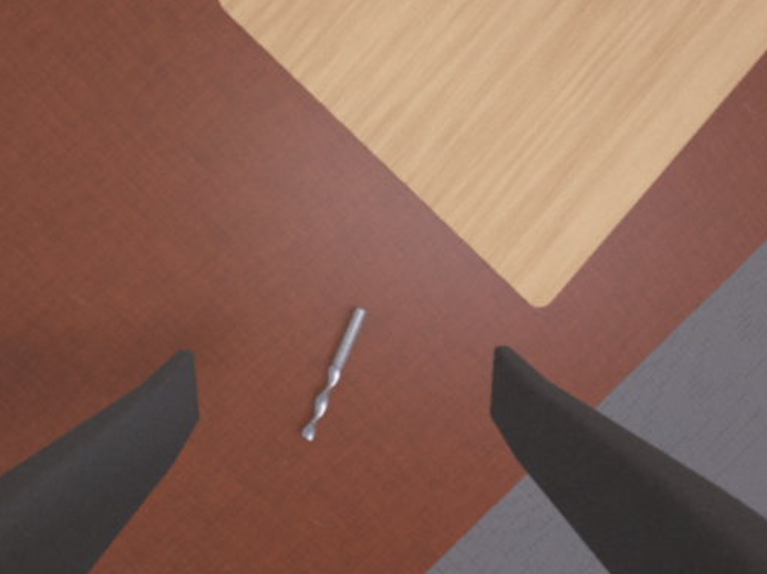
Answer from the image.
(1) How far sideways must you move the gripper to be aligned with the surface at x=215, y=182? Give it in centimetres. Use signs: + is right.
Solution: -6.3
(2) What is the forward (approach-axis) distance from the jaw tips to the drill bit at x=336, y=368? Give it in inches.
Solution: 5.0
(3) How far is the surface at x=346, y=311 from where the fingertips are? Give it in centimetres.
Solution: 13.8
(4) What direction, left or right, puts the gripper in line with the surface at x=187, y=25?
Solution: left
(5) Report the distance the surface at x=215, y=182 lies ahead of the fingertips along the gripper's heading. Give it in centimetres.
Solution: 13.6
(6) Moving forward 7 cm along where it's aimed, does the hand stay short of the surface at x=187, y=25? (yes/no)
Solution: Yes
